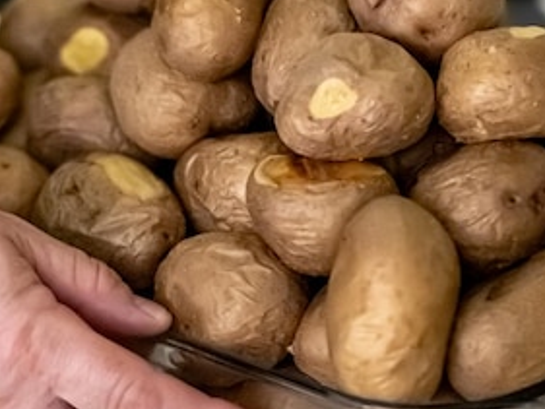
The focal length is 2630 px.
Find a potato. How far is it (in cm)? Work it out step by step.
Location: (392, 301)
Edges: (386, 400), (398, 196)
Span in the image = √((398 − 386)² + (400 − 196)²) = 204 px
Physical span ≈ 8.2 cm
Depth = focal length × physical span / span in the image = 2630 × 8.2 / 204 = 105.7 cm
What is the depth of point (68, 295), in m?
1.12
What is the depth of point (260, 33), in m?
1.17
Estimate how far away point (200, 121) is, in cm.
117.3
